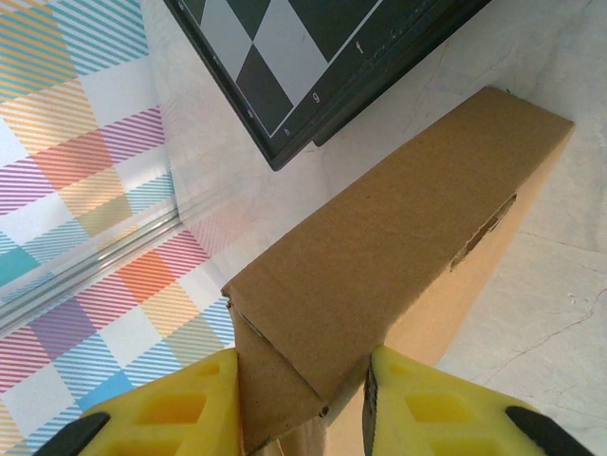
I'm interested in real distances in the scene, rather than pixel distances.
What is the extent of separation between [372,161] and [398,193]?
0.124 metres

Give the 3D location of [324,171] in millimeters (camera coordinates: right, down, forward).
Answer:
(19, -44, 282)

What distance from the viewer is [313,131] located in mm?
197

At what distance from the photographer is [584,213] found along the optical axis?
152 millimetres

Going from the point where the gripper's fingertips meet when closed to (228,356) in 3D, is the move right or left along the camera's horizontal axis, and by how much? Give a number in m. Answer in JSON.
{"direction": "left", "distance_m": 0.018}

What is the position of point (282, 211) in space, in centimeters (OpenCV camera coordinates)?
(-1.7, -1.8, 37.7)

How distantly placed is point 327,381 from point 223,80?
21.1 centimetres

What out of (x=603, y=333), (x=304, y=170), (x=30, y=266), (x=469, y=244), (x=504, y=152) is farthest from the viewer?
(x=30, y=266)

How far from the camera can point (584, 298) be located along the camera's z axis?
0.567 ft

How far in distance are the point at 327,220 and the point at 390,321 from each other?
35mm

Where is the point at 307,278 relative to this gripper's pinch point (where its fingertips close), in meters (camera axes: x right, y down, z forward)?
(0.001, -0.022, 0.004)

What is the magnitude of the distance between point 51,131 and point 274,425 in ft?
1.637

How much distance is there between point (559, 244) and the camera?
0.168m

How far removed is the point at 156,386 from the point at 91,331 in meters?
0.757

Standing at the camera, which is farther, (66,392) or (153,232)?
(153,232)

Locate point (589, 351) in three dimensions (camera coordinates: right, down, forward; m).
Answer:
(0.147, 0.062, 0.186)

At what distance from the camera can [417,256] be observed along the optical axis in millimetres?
101

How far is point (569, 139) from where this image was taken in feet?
0.467

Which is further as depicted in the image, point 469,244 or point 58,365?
point 58,365

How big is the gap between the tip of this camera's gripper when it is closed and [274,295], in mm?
20

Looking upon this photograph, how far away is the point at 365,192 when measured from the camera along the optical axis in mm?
117

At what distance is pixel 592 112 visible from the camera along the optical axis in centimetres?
13.2

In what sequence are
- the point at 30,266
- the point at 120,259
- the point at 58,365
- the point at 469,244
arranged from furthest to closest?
the point at 120,259, the point at 58,365, the point at 30,266, the point at 469,244

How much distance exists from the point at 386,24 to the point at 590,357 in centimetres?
18.9

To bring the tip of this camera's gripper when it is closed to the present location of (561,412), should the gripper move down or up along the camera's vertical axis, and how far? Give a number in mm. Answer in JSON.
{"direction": "down", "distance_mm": 76}

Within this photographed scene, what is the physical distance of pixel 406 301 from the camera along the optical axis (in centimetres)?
9.2

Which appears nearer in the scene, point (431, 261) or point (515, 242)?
point (431, 261)
